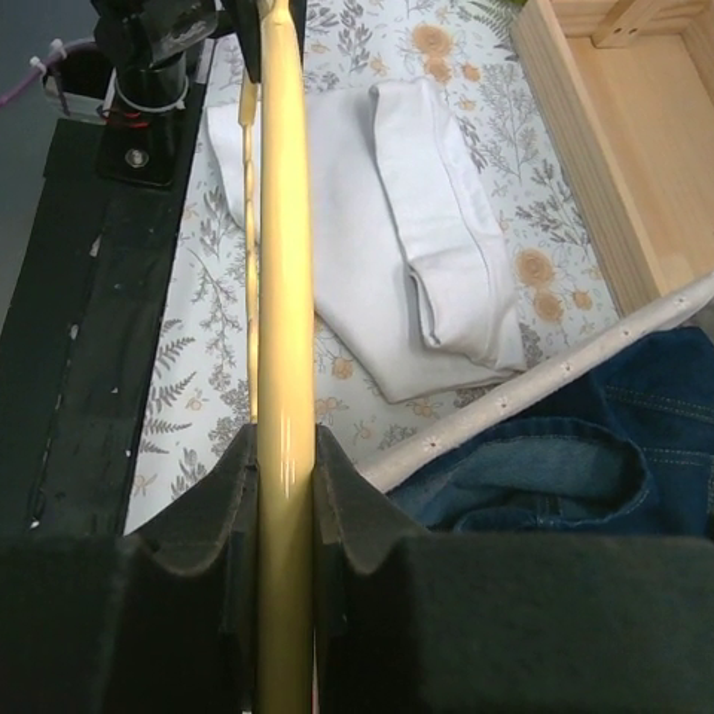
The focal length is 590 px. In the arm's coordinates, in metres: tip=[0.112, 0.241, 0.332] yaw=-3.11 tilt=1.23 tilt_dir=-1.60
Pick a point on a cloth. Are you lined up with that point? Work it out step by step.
Cloth: at (414, 283)
Where the gripper would land, going straight down: (288, 438)
Error right in the picture ≈ 0.159 m
Error up in the picture ≈ 0.213 m
Picture right, in the arm's axes = (cos(yaw), sin(yaw)) = (cos(-3.11), sin(-3.11)) = (-1.000, -0.032)
Picture up, in the arm's axes = (-sin(yaw), cos(yaw)) = (0.032, -1.000)
Move = error right × picture right + error up × picture up = 0.159 × (-1.000, -0.032) + 0.213 × (0.032, -1.000) = (-0.152, -0.218) m
Goal = tip + move = (0.112, 0.241) + (-0.152, -0.218) = (-0.040, 0.023) m
Distance to move = √((-0.152)² + (-0.218)²) = 0.266 m
Lined up (within 0.02 m)? 0.266 ≥ 0.02, so no
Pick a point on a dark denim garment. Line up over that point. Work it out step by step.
Dark denim garment: at (618, 454)
Where the gripper would land, going straight down: (288, 438)
Error right in the picture ≈ 0.228 m
Error up in the picture ≈ 0.037 m (measured in the arm's xy plane; from this camera angle, the point appears below the landing spot)
Picture right, in the arm's axes = (cos(yaw), sin(yaw)) = (cos(-3.11), sin(-3.11)) = (-1.000, -0.032)
Picture up, in the arm's axes = (-sin(yaw), cos(yaw)) = (0.032, -1.000)
Move = error right × picture right + error up × picture up = 0.228 × (-1.000, -0.032) + 0.037 × (0.032, -1.000) = (-0.227, -0.044) m
Goal = tip + move = (0.112, 0.241) + (-0.227, -0.044) = (-0.115, 0.197) m
Distance to move = √((-0.227)² + (-0.044)²) = 0.231 m
Lined up before the move (within 0.02 m)? 0.231 ≥ 0.02, so no
